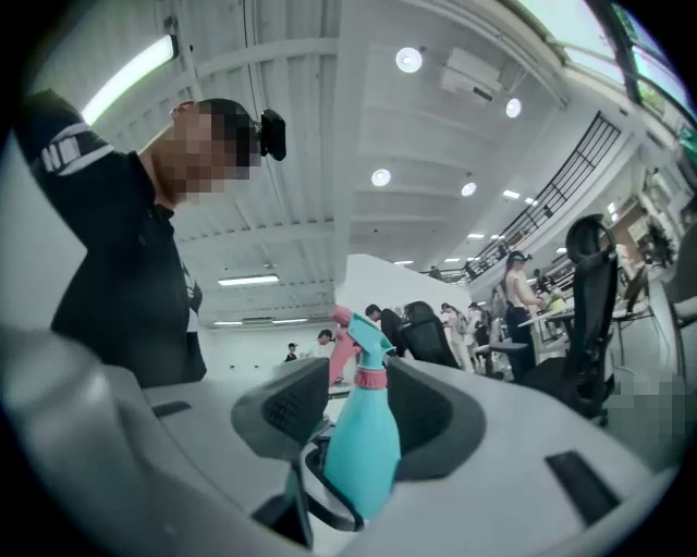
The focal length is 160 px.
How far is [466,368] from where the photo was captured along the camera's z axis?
6.506 feet

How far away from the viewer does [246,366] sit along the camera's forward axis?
4045 millimetres

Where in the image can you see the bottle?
(364, 446)
